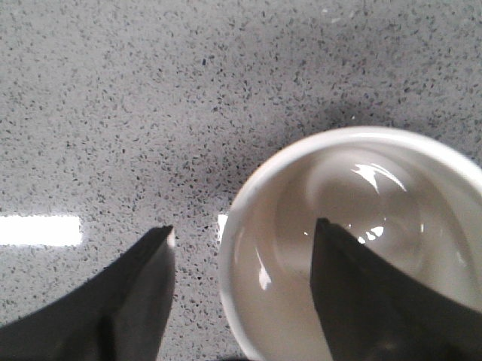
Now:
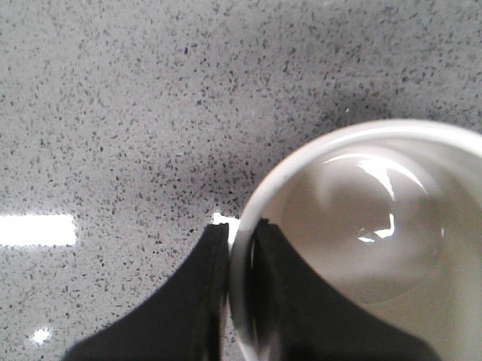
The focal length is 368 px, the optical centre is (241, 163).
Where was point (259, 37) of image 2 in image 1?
[272, 50]
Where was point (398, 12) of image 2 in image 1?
[401, 29]
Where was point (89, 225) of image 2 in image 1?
[111, 221]
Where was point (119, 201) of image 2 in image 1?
[139, 199]
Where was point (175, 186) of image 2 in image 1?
[191, 186]
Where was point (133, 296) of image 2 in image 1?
hidden
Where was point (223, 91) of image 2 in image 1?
[237, 99]
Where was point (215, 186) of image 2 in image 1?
[229, 187]
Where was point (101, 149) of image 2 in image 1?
[123, 151]
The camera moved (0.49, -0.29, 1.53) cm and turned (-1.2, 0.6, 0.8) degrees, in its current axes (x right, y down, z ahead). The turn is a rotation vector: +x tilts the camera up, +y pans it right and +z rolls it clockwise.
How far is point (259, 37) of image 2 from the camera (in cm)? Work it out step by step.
In image 1: (272, 50)
Lens distortion: small
Corrected for the turn = (272, 50) rotated by (1.2, -0.6, -0.8) degrees = (267, 41)
Disparity in x = 267 − 259 = 8 px, too small to triangulate
Depth ≈ 19.3 cm
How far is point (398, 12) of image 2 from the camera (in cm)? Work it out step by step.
In image 1: (401, 29)
Lens distortion: small
Corrected for the turn = (401, 29) rotated by (1.2, -0.6, -0.8) degrees = (396, 19)
Disparity in y = 19 − 12 = 7 px, too small to triangulate
Depth ≈ 17.9 cm
